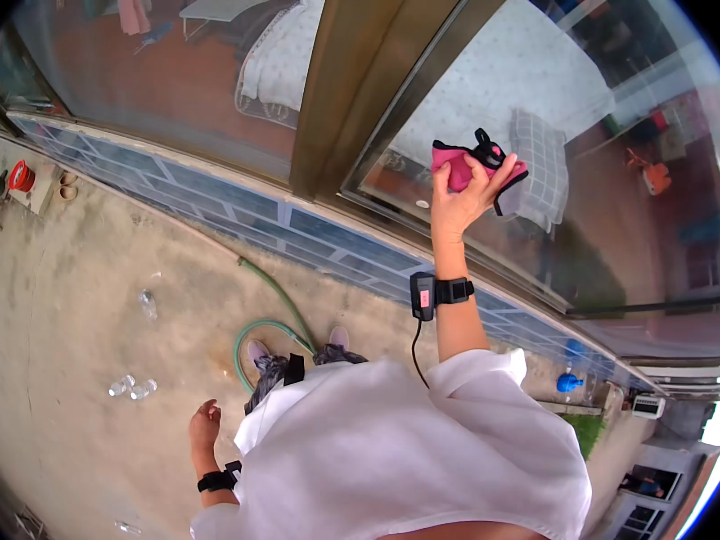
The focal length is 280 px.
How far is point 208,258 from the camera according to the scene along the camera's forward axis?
3.974 feet

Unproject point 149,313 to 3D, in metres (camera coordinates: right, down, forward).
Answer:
(-1.019, 0.211, 1.047)

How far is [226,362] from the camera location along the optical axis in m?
1.175

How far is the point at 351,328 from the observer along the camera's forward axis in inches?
53.57

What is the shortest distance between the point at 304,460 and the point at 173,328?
1.240 m

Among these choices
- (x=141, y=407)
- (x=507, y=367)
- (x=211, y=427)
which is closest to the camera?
(x=507, y=367)

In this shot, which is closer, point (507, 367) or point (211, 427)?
point (507, 367)

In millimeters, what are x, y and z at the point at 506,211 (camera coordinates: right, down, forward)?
(197, -79, 330)

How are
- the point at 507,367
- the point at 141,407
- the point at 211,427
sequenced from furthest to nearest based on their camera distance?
1. the point at 141,407
2. the point at 211,427
3. the point at 507,367

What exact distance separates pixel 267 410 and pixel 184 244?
1.153m

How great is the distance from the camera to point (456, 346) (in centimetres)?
38.2

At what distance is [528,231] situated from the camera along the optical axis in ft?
6.063

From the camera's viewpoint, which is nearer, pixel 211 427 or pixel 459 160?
pixel 459 160

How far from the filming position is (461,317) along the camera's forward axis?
1.257 ft

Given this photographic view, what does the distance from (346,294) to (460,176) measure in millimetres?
1107

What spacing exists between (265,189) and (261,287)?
765mm

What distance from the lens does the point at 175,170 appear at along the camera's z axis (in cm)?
58.4

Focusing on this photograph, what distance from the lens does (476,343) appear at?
0.383 m

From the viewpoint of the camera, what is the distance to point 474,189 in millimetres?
325

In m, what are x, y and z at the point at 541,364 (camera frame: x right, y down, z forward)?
(1.416, 0.724, 1.722)

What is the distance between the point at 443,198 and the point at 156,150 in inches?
26.69

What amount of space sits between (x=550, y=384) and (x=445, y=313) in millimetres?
2187

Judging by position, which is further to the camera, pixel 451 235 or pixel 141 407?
pixel 141 407
